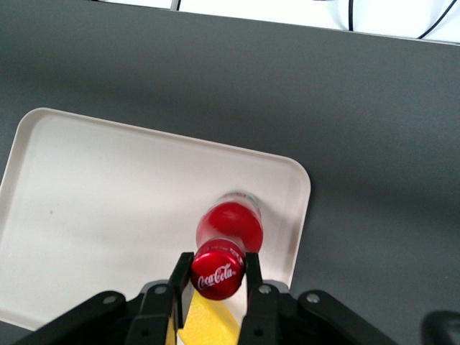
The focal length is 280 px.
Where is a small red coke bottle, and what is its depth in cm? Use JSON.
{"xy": [228, 230], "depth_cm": 18.2}
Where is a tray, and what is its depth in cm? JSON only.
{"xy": [104, 199], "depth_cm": 34.2}
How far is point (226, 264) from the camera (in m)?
0.135
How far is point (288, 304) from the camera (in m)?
0.106
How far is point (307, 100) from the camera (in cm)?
33.0
